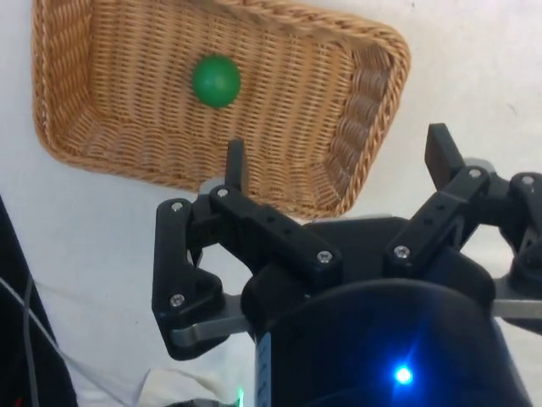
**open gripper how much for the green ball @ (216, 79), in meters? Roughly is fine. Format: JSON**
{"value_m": 0.04}

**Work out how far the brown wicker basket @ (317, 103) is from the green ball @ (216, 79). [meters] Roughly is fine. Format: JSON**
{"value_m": 0.10}

